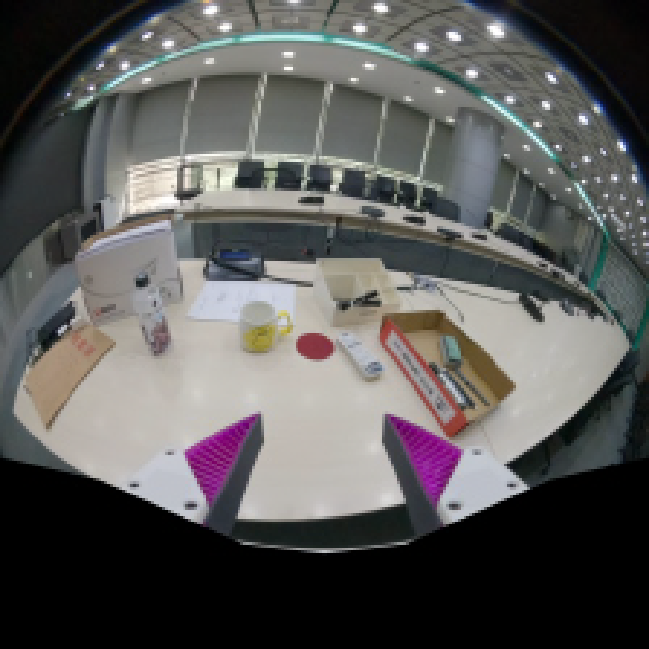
1. What's the actual width across the yellow cup?
(A) 9.6 centimetres
(B) 4.9 centimetres
(C) 2.5 centimetres
(A) 9.6 centimetres
